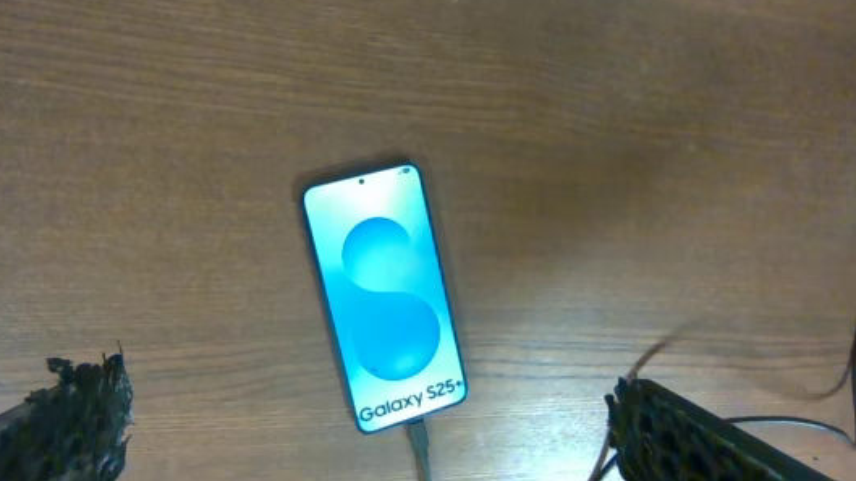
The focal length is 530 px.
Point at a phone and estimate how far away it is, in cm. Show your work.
Location: (371, 230)
Edges: (358, 175), (414, 417)
Span in pixels = √((414 - 358)² + (417 - 175)²) = 248 px
Actual span ≈ 15.5 cm
Depth = focal length × actual span / span in pixels = 530 × 15.5 / 248 = 33.1 cm
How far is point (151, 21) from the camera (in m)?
0.291
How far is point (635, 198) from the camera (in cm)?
37.7
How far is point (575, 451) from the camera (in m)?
0.374
